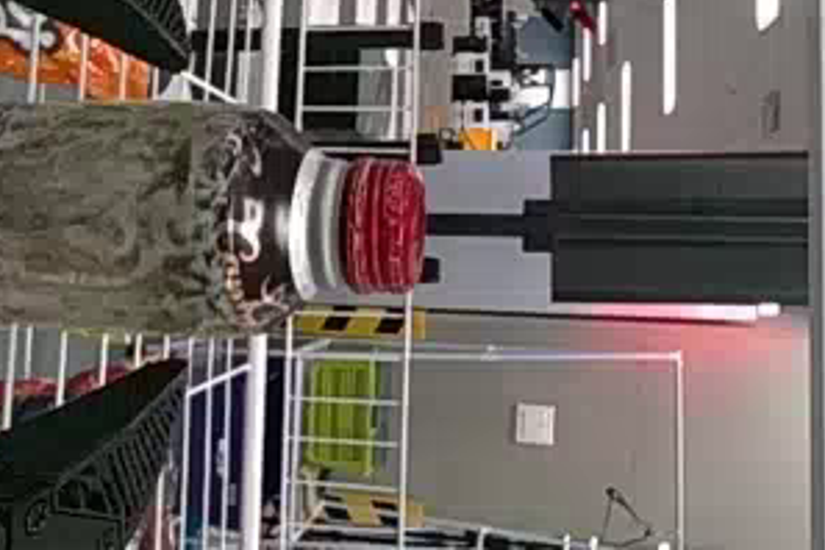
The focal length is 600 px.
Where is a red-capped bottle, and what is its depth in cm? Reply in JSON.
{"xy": [115, 215], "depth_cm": 13.9}
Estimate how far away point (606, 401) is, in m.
1.891
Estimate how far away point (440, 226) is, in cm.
129.0
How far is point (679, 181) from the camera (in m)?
1.351
